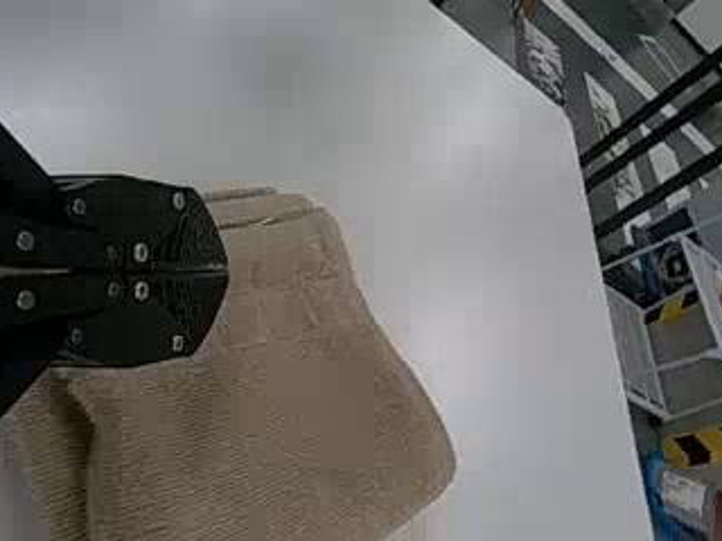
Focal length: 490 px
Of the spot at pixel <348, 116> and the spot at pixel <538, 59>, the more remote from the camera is the spot at pixel <538, 59>.
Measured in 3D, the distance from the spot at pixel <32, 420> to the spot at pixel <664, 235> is 2.8 metres.
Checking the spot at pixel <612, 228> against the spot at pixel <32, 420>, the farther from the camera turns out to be the spot at pixel <612, 228>.
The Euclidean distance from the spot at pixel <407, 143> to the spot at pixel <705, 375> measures 2.0 metres.
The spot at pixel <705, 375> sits 1.9 metres from the camera.
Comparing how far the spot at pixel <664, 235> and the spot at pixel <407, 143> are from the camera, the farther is the spot at pixel <664, 235>.
